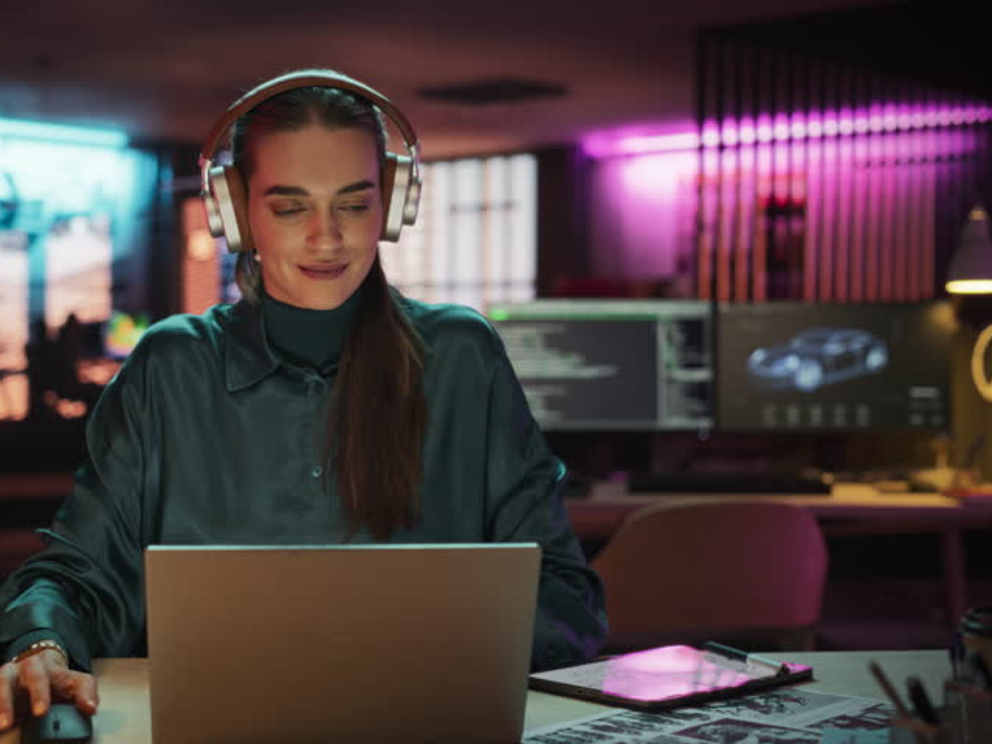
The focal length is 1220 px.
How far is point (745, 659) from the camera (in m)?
1.319
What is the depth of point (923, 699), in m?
0.890
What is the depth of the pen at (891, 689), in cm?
89.3
